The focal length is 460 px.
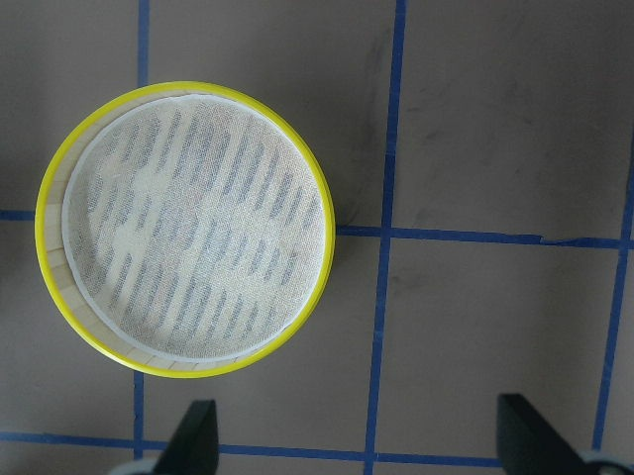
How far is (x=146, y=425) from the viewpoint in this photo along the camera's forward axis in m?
0.48

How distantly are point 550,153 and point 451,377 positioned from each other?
24.5cm

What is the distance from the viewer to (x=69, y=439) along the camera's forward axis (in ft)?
1.59

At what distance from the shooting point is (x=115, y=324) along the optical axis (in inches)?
14.88

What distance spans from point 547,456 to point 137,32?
1.535ft

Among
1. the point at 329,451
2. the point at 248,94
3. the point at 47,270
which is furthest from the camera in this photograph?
the point at 329,451

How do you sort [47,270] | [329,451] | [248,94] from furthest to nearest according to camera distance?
[329,451]
[248,94]
[47,270]

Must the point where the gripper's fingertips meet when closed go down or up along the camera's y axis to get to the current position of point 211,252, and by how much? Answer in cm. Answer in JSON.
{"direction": "up", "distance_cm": 4.5}

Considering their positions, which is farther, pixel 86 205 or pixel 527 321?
pixel 527 321

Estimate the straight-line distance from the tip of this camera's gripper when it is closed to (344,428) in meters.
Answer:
0.35

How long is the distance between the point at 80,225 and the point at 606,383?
20.69 inches

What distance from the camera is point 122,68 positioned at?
0.44 metres

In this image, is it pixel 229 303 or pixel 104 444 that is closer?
pixel 229 303

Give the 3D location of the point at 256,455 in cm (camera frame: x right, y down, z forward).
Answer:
(-7.1, 23.5, 48.6)

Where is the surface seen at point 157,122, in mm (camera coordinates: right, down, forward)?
(-129, -87, 355)

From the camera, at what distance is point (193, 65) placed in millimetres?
438

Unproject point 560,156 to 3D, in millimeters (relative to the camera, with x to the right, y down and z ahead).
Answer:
(230, -76, 444)

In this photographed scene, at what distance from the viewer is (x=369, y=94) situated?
43.9 cm

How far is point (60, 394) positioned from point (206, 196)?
293 mm

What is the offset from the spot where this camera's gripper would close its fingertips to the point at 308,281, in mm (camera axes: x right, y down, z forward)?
(-22, -22, 207)

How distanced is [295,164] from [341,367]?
0.744ft

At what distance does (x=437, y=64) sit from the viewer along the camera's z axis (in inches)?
17.12

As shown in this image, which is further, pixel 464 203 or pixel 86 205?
pixel 464 203

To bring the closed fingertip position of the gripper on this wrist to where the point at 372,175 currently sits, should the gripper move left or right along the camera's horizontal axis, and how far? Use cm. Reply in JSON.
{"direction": "right", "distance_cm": 3.8}

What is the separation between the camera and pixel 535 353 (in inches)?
18.44

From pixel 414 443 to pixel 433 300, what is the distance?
15.6 centimetres

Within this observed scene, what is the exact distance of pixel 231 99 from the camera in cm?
34.2
